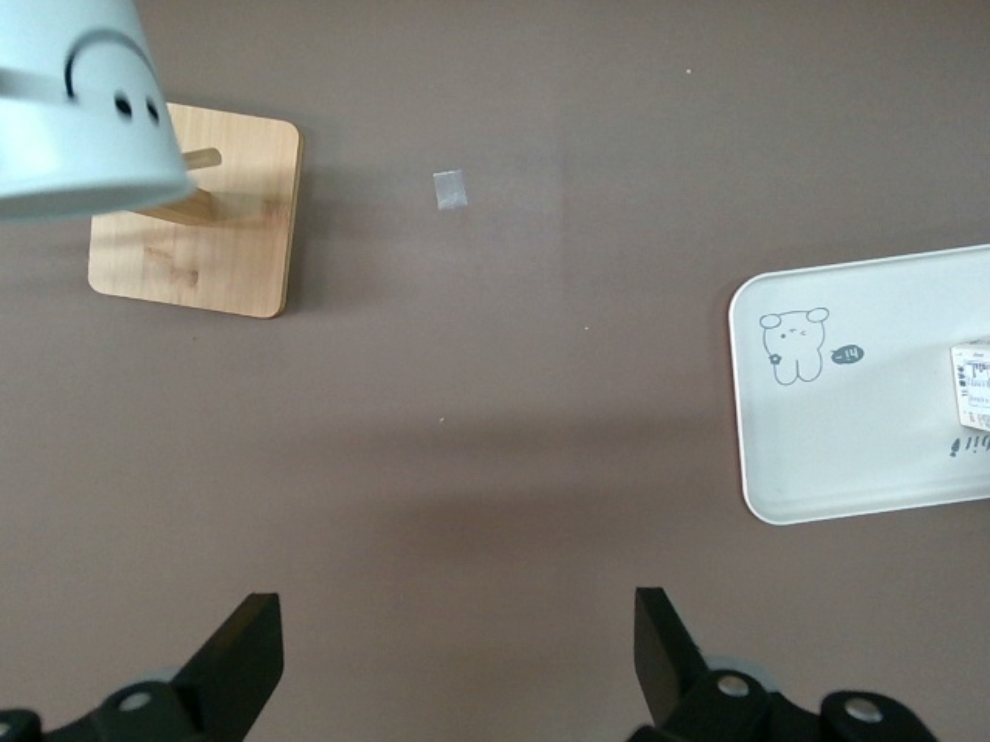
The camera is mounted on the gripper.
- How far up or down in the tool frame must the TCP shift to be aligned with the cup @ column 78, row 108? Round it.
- It's 0.16 m up in the gripper's frame.
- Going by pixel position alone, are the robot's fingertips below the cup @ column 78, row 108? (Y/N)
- Y.
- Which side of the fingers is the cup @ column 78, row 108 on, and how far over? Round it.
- Looks like 0.15 m left.
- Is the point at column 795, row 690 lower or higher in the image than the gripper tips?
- In the image, the point at column 795, row 690 appears lower than the gripper tips.
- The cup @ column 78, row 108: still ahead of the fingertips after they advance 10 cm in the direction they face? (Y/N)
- N
